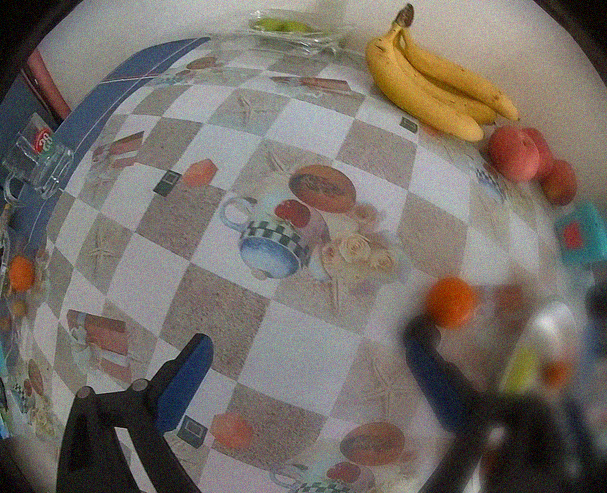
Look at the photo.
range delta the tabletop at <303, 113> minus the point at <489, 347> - 1.5 inches.
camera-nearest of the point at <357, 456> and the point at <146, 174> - The point at <357, 456>.
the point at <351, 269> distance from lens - 6.3 inches.
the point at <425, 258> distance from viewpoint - 6.5 inches.
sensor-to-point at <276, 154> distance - 7.0 inches.
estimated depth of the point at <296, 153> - 7.0 inches.
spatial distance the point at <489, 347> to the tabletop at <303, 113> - 10.9 inches.
